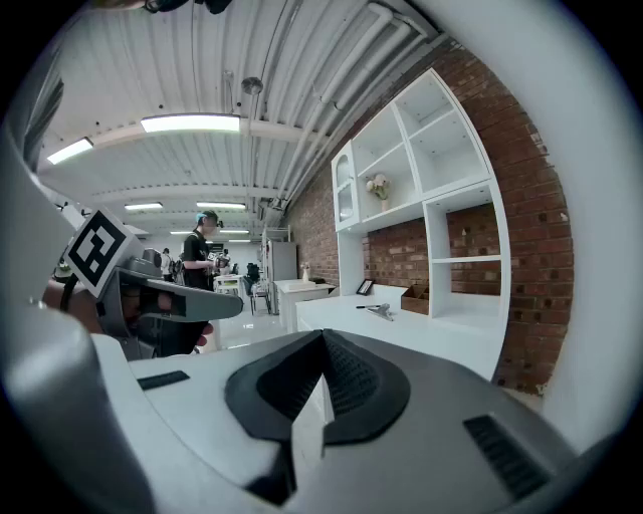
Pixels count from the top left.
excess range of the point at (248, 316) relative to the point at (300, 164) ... 0.71m.
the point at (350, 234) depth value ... 1.21m.
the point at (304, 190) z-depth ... 2.78m.
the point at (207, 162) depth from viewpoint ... 2.14m.
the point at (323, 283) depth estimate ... 2.08m.
